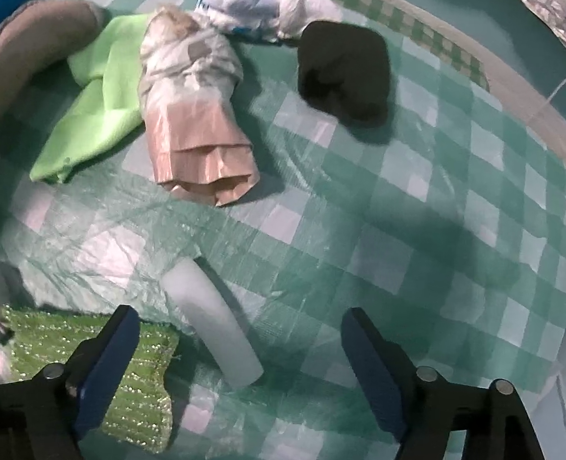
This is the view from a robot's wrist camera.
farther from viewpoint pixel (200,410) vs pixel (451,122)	pixel (451,122)
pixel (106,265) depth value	6 inches
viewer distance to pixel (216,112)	5 inches
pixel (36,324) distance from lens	5 inches
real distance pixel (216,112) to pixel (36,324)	6 inches
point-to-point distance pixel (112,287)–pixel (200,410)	3 inches
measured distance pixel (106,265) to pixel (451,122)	10 inches
